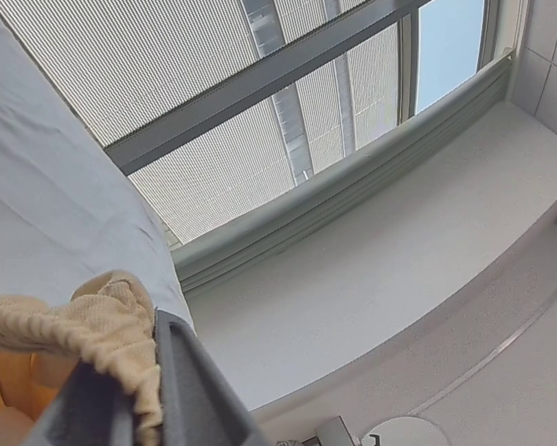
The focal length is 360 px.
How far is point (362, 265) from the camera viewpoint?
7.483 ft

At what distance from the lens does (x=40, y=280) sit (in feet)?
1.554

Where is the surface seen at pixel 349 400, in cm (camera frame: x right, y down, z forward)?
(52.5, 117.1, 245.1)

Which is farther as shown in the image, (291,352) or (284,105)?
(291,352)

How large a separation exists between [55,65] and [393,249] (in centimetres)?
209.4

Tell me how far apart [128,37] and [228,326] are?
1.704 metres

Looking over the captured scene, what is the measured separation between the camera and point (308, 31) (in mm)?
1537

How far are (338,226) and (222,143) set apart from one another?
108.5 centimetres

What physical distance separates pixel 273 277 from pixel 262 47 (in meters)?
1.370

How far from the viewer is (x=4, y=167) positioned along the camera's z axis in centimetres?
47.8

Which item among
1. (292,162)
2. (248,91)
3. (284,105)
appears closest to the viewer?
(248,91)

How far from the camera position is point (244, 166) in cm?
181.2

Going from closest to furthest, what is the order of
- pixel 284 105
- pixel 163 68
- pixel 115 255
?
pixel 115 255, pixel 163 68, pixel 284 105

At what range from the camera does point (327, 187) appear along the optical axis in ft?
6.877

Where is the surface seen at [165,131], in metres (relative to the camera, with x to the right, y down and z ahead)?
(-0.458, -0.376, 1.411)

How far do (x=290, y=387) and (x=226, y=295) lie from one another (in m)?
0.651

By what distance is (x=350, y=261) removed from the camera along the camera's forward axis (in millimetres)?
2301

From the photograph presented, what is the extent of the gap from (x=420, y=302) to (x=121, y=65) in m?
2.000

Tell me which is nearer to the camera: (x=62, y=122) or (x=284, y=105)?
(x=62, y=122)

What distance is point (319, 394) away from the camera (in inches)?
96.64

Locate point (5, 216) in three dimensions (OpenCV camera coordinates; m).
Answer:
(-0.402, 0.009, 0.435)

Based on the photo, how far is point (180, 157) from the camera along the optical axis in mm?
1528

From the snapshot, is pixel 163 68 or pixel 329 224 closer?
pixel 163 68
